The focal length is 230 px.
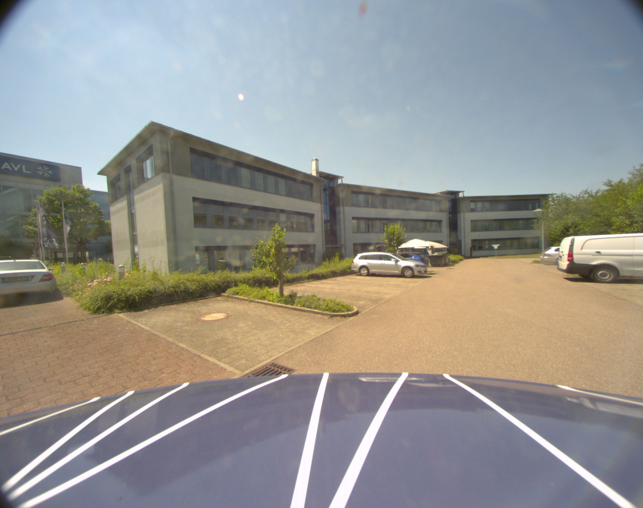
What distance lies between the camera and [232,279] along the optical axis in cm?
897

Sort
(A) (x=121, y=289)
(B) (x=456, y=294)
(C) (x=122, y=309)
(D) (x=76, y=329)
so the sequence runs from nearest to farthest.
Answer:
1. (D) (x=76, y=329)
2. (C) (x=122, y=309)
3. (A) (x=121, y=289)
4. (B) (x=456, y=294)

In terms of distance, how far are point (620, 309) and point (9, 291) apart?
17.0 metres

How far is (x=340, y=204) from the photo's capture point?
27.7 meters

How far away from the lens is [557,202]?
29037 mm

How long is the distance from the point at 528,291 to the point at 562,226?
16.5 m

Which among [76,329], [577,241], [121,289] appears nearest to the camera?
[76,329]

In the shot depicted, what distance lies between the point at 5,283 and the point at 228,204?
11196 millimetres

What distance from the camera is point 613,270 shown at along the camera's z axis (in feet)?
28.6

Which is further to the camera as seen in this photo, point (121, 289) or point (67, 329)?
point (121, 289)

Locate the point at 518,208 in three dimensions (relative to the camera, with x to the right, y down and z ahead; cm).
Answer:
(3286, -761, 3831)

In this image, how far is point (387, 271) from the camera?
13516 millimetres

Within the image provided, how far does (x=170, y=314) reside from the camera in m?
6.56

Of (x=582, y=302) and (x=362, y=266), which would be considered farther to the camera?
(x=362, y=266)

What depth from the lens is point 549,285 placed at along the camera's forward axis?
9.05m

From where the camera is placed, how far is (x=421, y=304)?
22.9ft

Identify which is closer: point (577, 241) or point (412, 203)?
point (577, 241)

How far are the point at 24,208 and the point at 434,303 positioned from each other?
169 feet

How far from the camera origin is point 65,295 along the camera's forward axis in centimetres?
904

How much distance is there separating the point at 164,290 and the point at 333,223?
75.8 ft

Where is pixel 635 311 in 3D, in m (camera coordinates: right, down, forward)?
(7.40, 1.35, 5.32)

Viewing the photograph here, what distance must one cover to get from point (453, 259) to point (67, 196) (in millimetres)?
44840

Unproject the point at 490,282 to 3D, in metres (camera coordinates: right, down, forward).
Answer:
(7.62, 1.29, 10.36)
